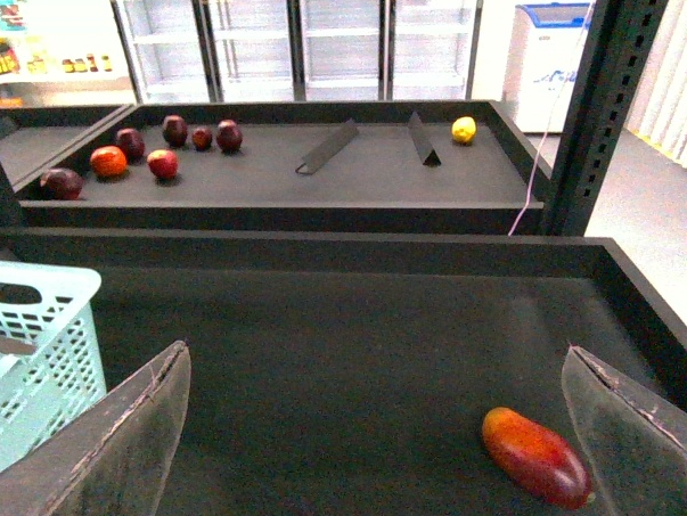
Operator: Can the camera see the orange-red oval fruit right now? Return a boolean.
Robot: true
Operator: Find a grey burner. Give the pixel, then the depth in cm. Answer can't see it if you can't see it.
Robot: can't see it
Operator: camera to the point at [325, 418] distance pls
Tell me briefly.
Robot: The camera is 56.6 cm from the point at [325, 418].
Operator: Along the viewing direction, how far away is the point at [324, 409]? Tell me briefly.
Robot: 57.8 cm from the camera.
